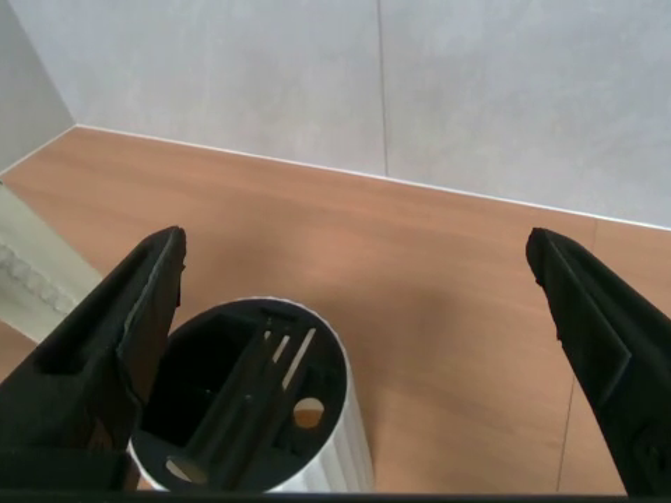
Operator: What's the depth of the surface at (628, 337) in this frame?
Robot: 8.4 cm.
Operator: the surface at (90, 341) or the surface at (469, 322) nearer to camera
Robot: The surface at (90, 341) is in front.
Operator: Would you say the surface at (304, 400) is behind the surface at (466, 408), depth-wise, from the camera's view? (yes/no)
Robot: No
